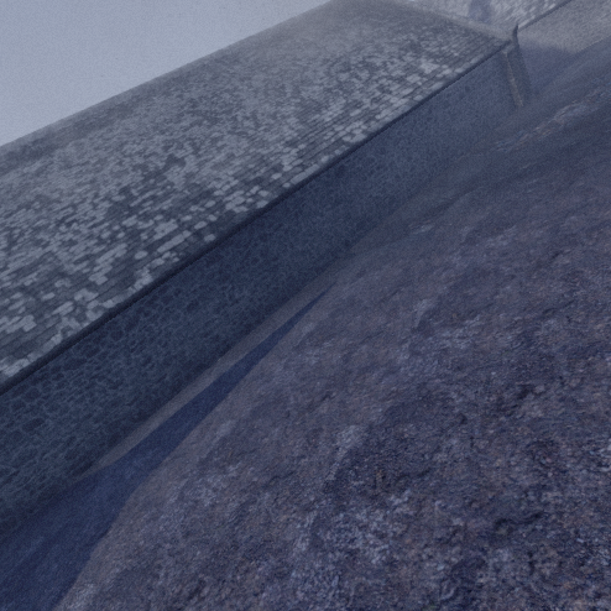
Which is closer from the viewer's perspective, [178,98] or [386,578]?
[386,578]

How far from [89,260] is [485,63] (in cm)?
1859

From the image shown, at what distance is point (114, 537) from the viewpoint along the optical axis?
22.7ft

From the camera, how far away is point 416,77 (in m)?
17.0

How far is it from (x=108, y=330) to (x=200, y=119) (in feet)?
30.5

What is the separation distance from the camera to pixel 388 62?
1774cm

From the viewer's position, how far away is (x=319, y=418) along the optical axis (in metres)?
6.48

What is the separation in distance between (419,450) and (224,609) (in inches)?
113

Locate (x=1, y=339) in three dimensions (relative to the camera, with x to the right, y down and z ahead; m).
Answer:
(-7.38, 0.86, 10.10)

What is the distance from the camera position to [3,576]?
795cm

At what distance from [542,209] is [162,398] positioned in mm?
10674

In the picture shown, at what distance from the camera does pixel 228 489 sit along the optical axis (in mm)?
6248

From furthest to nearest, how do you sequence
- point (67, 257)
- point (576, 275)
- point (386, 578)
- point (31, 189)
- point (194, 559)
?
point (31, 189) → point (67, 257) → point (576, 275) → point (194, 559) → point (386, 578)

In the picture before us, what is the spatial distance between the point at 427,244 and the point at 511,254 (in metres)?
3.12

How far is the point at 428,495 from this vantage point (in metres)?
4.13

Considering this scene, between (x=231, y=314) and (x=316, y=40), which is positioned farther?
(x=316, y=40)

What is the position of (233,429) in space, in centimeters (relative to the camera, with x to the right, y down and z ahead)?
(-140, 247, 781)

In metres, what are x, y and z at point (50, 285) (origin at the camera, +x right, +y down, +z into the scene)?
(-6.84, -0.52, 11.13)

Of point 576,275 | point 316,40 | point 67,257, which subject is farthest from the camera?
point 316,40

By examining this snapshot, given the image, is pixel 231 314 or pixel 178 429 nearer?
pixel 178 429

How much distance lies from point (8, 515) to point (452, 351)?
10.8m

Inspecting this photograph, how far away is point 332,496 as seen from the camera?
16.0 ft

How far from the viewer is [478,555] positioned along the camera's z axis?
10.9 ft
